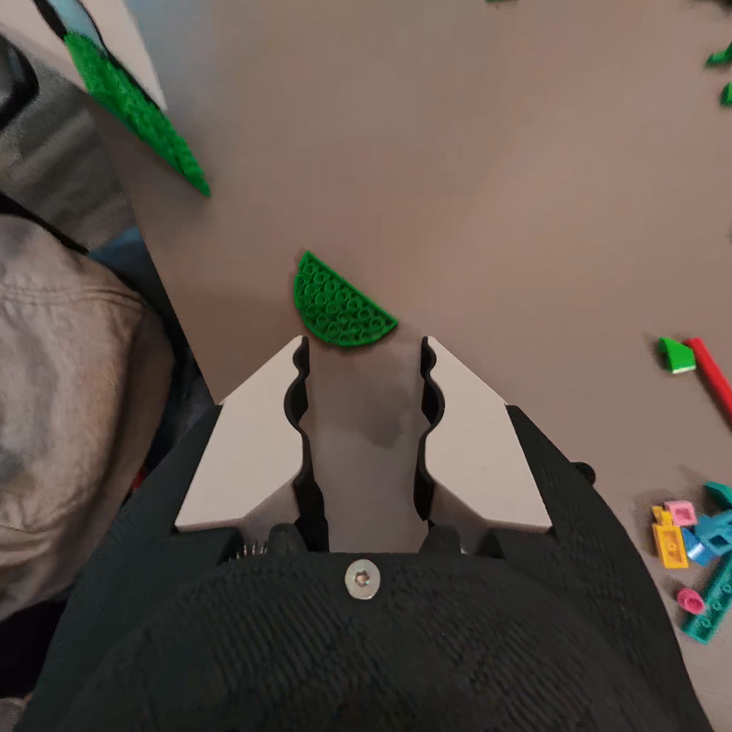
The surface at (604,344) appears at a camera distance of 139 millimeters.
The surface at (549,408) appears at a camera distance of 142 millimeters.
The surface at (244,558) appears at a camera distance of 52 millimeters.
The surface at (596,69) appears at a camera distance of 146 millimeters.
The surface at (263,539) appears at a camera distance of 67 millimeters.
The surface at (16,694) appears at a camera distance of 276 millimeters.
